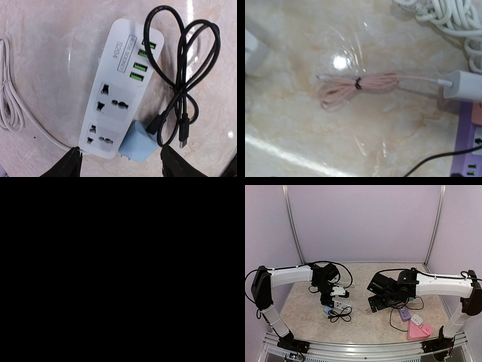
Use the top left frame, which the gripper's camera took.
The blue plug at (140,143) is at a depth of 13.9 cm.
The white power strip at (118,88) is at a depth of 12.2 cm.
The spot at pixel (134,95) is at a depth of 12.2 cm.
The spot at pixel (171,32) is at a depth of 12.8 cm.
The spot at pixel (148,165) is at a depth of 18.8 cm.
The spot at pixel (70,9) is at a depth of 13.1 cm.
From the lens, the spot at pixel (93,172) is about 20.9 cm away.
The distance between the lens and the spot at pixel (195,66) is 13.6 cm.
